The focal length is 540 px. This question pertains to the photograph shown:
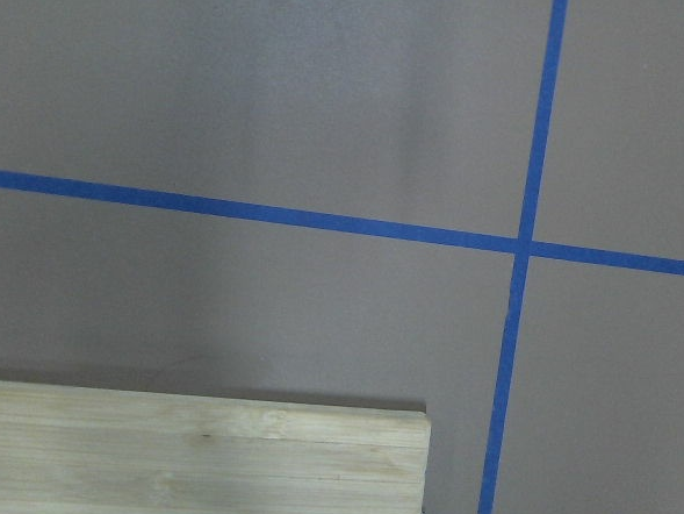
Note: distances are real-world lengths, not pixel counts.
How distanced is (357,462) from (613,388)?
0.182 metres

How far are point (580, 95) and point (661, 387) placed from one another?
0.207 metres

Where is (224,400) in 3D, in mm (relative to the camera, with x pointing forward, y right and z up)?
(325, -71, -87)

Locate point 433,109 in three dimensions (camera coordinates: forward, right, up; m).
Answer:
(0.344, 0.059, 0.094)

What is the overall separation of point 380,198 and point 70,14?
0.215 meters

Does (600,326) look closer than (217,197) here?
No

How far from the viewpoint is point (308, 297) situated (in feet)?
1.112

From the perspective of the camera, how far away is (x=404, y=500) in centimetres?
33.6

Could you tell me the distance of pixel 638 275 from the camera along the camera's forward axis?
36.4 cm

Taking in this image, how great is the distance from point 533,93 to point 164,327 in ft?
0.916

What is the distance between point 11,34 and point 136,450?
0.255 m

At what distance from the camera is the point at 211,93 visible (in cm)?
32.9

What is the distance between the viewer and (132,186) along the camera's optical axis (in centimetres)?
32.5

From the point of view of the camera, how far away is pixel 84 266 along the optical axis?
0.323 meters

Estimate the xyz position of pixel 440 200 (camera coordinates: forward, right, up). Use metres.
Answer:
(0.347, 0.064, 0.036)

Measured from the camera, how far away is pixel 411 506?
0.337 meters

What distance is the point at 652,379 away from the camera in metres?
0.367

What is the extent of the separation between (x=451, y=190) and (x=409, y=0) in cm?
12.3

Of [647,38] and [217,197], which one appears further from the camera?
[647,38]

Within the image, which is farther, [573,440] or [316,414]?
[573,440]

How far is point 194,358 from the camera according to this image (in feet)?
1.089
